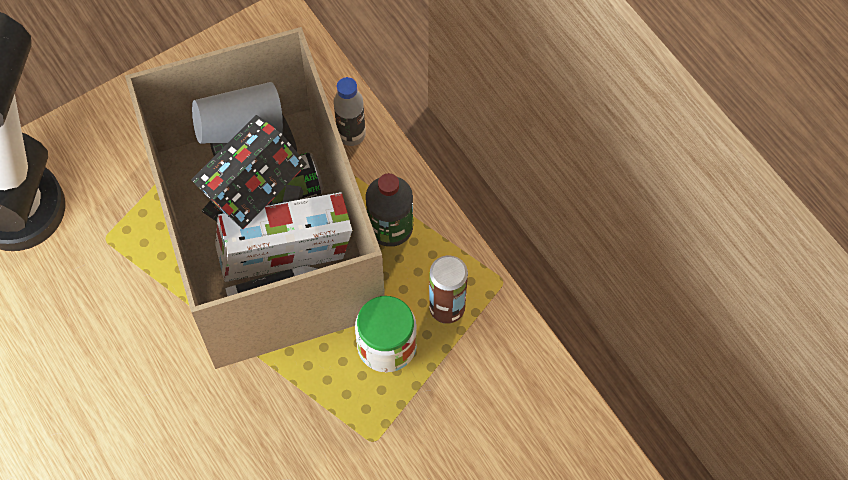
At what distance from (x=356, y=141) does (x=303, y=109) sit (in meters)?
0.104

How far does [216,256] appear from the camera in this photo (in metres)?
1.991

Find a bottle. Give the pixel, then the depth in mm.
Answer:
[390, 209], 1905 mm

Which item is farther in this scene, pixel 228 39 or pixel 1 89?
pixel 228 39

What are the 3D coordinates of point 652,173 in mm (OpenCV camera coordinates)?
(355, -103, 2059)

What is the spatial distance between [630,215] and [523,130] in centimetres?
32.6

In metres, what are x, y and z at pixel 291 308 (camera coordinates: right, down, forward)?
(-0.182, 0.094, 1.814)

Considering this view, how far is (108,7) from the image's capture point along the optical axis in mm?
2998

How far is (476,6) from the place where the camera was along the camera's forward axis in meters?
2.335

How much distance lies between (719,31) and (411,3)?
0.696m

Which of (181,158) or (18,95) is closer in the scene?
(181,158)

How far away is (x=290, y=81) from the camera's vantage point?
2011 millimetres

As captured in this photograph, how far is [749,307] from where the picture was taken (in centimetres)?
200.7

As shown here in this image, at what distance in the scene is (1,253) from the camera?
6.555 feet

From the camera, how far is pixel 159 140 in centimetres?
203.7

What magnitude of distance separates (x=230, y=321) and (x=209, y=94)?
380 millimetres

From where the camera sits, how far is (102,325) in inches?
76.73

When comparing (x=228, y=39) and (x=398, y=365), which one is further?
(x=228, y=39)
